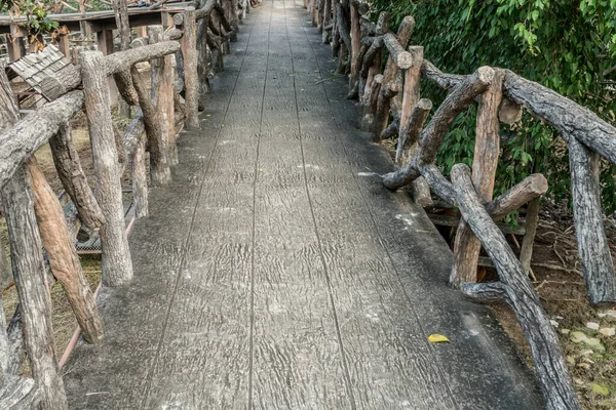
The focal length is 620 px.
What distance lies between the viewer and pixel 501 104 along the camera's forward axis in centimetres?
301

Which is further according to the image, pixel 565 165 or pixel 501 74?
pixel 565 165

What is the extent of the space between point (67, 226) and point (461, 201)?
71.5 inches

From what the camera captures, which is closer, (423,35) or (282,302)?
(282,302)

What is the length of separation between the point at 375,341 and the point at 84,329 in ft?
4.00

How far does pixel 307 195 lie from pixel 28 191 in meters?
2.41

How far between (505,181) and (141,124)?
10.4ft

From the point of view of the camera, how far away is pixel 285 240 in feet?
11.7

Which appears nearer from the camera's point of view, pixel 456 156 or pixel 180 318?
pixel 180 318

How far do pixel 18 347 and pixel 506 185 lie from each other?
445 centimetres

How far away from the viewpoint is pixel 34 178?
2.18 meters

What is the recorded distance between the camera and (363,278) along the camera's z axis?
10.4 feet

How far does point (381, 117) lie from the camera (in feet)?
17.8

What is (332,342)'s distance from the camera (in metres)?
2.65

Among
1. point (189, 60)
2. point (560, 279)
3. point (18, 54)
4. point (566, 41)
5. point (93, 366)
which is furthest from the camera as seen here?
point (18, 54)

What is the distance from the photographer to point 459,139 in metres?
5.08

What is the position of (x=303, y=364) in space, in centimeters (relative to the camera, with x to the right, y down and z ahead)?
(-2, 64, 251)

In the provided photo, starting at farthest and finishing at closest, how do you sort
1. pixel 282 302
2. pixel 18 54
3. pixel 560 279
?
pixel 18 54 > pixel 560 279 > pixel 282 302

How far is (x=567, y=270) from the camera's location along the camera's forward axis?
698 cm

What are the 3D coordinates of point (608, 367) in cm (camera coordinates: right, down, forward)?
(264, 143, 546)

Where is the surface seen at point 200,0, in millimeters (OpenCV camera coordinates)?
(-1233, -2353, 7148)

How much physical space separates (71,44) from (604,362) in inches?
755

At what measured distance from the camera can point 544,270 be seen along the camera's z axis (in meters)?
7.24
